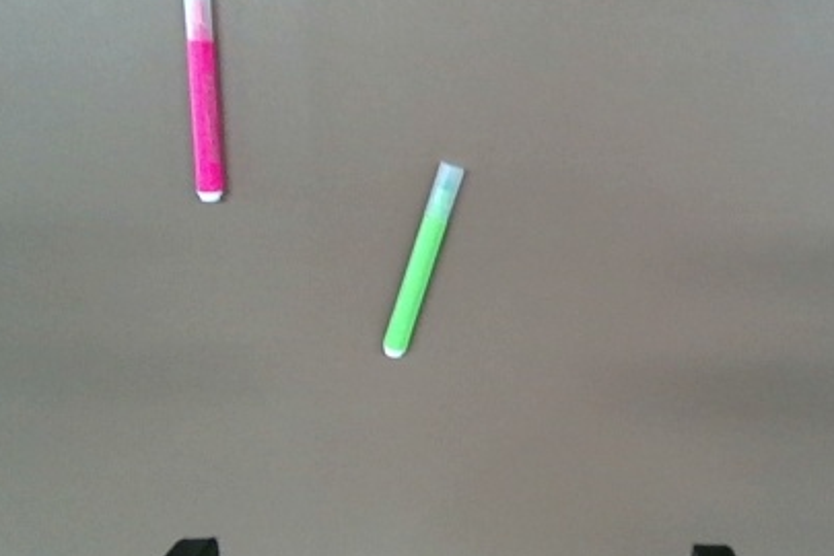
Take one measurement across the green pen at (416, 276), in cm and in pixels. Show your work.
Actual span ~ 13.4 cm
Endpoints: (391, 357), (452, 165)
Apparent span = sqrt((452 - 391)**2 + (357 - 165)**2) = 201 px
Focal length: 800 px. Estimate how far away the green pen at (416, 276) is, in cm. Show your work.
Depth = focal length * actual span / apparent span = 800 * 13.4 / 201 = 53.3 cm
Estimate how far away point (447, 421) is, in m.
0.549
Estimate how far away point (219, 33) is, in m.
0.485
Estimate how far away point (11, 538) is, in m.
0.573
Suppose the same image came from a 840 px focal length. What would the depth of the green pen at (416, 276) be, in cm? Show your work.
Depth = focal length * actual span / apparent span = 840 * 13.4 / 201 = 56.0 cm
